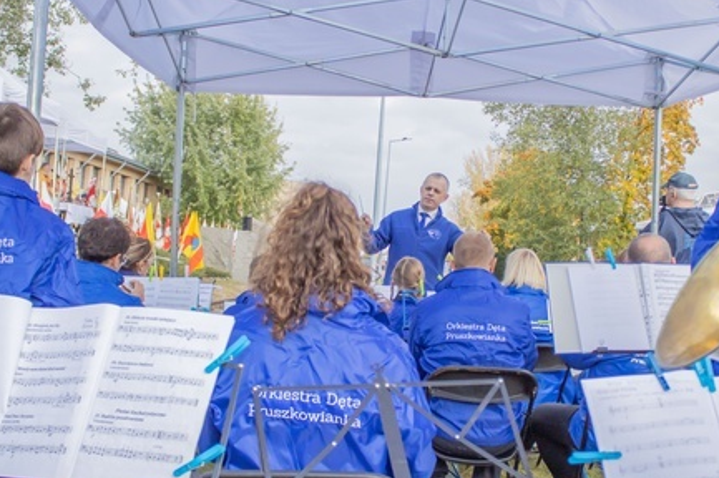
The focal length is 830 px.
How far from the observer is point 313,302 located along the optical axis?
2.40 m

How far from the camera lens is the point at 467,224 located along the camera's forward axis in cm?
3787

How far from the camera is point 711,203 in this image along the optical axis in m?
14.4

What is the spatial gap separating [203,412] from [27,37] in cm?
1674

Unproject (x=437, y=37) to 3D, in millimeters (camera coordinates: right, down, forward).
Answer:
(649, -1668, 6848)

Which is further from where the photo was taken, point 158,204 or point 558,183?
point 158,204

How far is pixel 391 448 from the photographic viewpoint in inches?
82.2

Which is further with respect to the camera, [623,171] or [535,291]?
[623,171]

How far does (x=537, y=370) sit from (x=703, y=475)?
3.43 meters

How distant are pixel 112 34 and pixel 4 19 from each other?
11406 millimetres

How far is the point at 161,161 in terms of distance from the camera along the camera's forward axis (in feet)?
110

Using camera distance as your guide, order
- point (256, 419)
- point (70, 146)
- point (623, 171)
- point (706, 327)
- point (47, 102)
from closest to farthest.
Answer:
point (706, 327)
point (256, 419)
point (47, 102)
point (70, 146)
point (623, 171)

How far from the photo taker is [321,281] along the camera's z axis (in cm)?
242

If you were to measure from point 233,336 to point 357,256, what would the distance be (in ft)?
1.44

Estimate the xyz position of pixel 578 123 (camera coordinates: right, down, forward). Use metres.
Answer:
(5.08, -2.67, 18.96)

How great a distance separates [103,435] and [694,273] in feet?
4.61

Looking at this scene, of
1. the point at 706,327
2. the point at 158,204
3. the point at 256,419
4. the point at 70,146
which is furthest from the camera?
the point at 158,204

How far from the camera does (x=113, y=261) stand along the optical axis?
467 cm

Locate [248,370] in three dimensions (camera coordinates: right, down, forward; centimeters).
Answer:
(-30, 36, 231)

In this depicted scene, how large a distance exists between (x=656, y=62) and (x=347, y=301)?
541 centimetres

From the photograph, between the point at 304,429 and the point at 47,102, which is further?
the point at 47,102

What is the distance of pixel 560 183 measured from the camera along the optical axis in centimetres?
1900

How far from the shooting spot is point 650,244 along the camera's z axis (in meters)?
4.38
